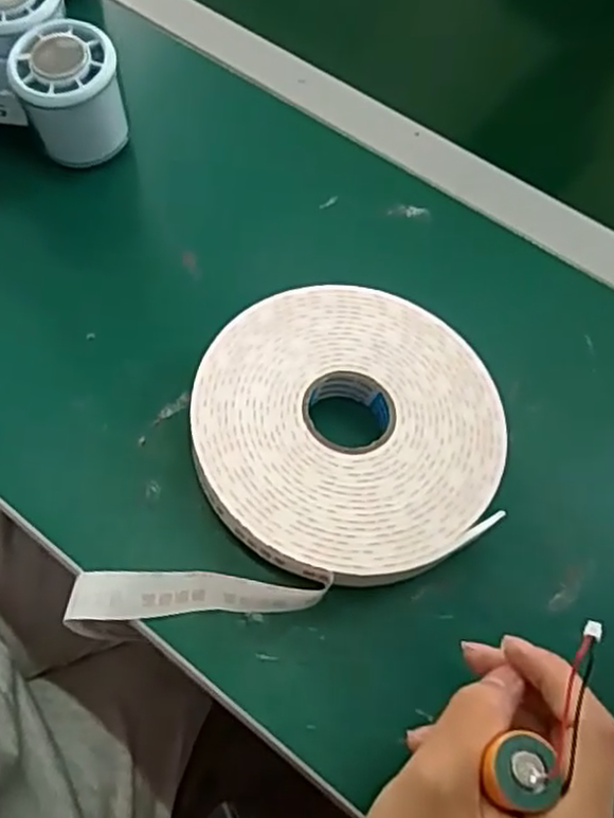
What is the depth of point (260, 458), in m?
0.333
